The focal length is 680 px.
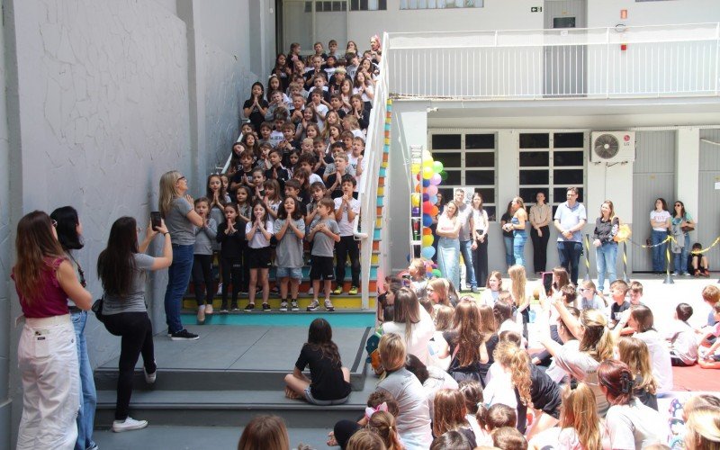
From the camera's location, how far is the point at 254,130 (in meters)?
10.6

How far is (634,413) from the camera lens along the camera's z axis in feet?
13.4

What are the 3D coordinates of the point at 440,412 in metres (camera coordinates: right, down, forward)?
(0.53, 1.23, 4.41)

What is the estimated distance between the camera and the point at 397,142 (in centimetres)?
1344

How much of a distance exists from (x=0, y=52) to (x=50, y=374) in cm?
248

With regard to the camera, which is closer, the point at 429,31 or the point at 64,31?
the point at 64,31

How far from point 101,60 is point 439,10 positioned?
10.2 metres

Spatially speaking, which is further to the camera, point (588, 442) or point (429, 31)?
point (429, 31)

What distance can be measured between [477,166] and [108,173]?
1019 cm

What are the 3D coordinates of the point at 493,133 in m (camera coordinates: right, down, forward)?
(3.05, -2.08, 15.40)

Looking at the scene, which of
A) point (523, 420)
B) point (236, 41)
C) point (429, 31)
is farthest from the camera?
point (429, 31)

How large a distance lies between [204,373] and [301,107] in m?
5.94

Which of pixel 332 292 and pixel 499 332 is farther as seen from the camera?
pixel 332 292

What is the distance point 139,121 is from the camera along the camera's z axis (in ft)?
24.5

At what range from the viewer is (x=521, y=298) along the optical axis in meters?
7.96

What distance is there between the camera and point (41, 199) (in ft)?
18.0

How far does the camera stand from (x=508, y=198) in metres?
15.3

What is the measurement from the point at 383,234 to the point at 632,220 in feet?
24.0

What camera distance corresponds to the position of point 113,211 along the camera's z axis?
6.84 metres

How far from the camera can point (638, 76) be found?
14.3m

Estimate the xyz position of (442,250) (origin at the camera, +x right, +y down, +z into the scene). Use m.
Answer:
(1.43, 0.44, 11.69)

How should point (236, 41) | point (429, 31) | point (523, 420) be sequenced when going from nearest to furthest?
point (523, 420) → point (236, 41) → point (429, 31)

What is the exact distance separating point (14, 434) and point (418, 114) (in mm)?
9803
